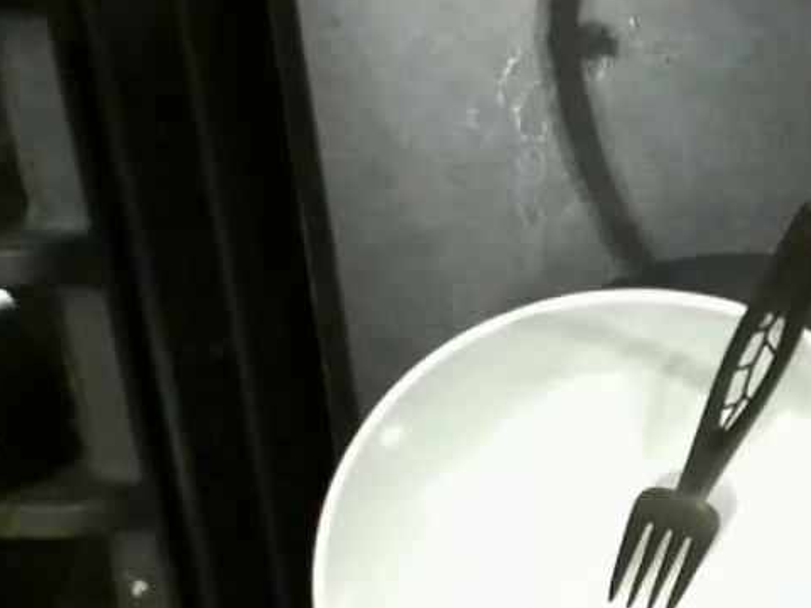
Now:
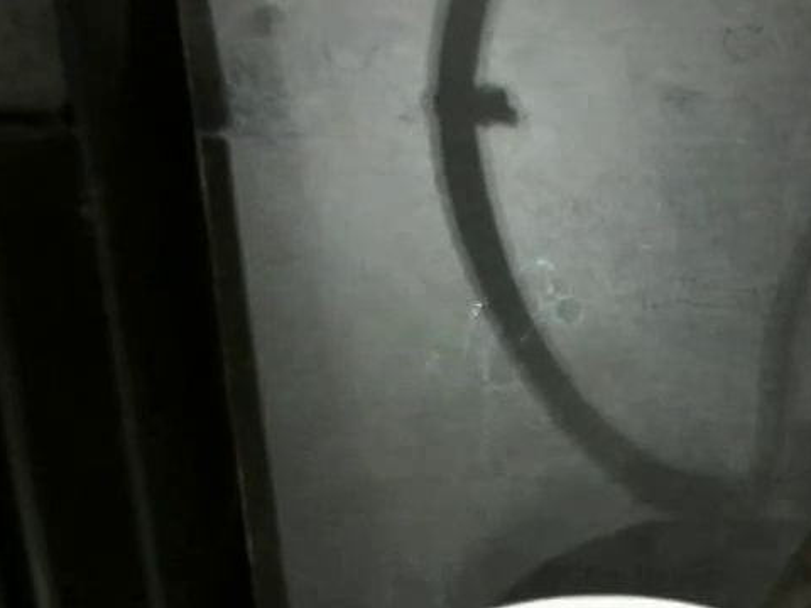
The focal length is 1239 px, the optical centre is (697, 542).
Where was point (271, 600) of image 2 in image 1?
[333, 342]
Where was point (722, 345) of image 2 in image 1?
[729, 94]
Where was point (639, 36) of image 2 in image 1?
out of view
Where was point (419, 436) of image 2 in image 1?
[461, 187]
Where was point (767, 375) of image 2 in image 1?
[770, 122]
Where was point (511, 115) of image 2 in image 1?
out of view
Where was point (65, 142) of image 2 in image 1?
out of view
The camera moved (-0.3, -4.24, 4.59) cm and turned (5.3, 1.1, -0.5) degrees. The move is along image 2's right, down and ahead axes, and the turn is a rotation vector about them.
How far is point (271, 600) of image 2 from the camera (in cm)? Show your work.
Same point in image 1: (333, 342)
Lens distortion: small
Corrected for the turn = (333, 342) rotated by (-5.3, -1.1, 0.5) degrees = (312, 454)
Disparity in y = 454 - 600 = -146 px
Pixels from centre = 454 - 542 = -88 px
Depth = (focal length · move down - pixels from centre · move ahead) / disparity = (1239 · (-4.24) - (-88) · 4.59) / (-146) = (-5253.36 - (-403.92)) / (-146) = -4849.44 / (-146) = 33.2 cm
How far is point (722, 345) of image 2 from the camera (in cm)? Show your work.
Same point in image 1: (729, 94)
Lens distortion: small
Corrected for the turn = (729, 94) rotated by (-5.3, -1.1, 0.5) degrees = (708, 220)
Disparity in y = 220 - 345 = -125 px
Pixels from centre = 220 - 542 = -322 px
Depth = (focal length · move down - pixels from centre · move ahead) / disparity = (1239 · (-4.24) - (-322) · 4.59) / (-125) = (-5253.36 - (-1477.98)) / (-125) = -3775.38 / (-125) = 30.2 cm
